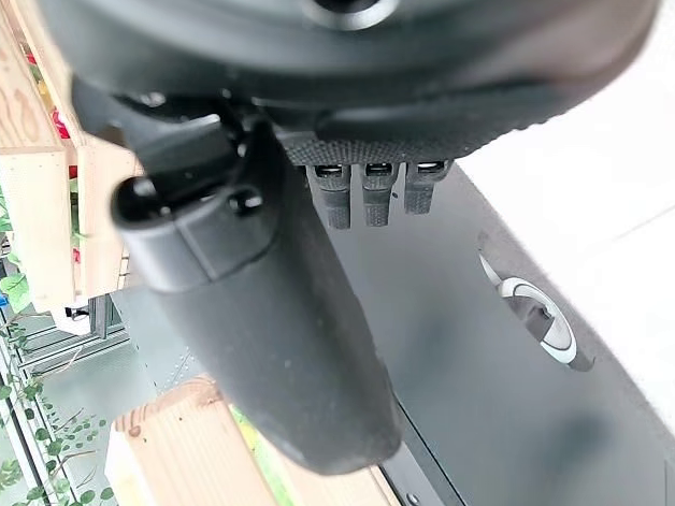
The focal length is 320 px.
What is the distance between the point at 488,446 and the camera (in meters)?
0.29

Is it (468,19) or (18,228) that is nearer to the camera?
(468,19)

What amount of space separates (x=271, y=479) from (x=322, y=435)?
0.20 metres

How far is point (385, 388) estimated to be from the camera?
8.3cm

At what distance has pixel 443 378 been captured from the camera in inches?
12.22

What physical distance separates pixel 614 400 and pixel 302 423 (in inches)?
22.37

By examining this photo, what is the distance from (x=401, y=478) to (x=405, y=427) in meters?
0.04

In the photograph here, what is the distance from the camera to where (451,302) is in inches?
15.08

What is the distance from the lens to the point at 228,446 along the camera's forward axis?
227 mm

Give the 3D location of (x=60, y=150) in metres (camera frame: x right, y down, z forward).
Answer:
(-0.311, -0.115, 0.360)

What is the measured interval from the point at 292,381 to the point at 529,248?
0.51 metres

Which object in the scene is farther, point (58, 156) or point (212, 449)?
point (58, 156)

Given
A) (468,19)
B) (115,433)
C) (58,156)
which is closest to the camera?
(468,19)

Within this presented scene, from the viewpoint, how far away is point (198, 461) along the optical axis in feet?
0.71

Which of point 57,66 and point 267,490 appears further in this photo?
point 57,66

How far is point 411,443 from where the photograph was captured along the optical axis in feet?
0.84

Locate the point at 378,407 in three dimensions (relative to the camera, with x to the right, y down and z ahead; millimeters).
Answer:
(10, 38, 78)

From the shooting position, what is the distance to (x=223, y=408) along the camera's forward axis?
0.785ft

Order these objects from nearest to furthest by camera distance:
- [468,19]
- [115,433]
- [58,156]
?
[468,19]
[115,433]
[58,156]

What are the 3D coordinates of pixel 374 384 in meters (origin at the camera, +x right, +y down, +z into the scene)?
(0.009, 0.032, 0.078)

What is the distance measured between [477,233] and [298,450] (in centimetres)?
49.9

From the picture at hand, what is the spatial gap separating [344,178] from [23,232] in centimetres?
49.0

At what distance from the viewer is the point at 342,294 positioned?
0.07 meters
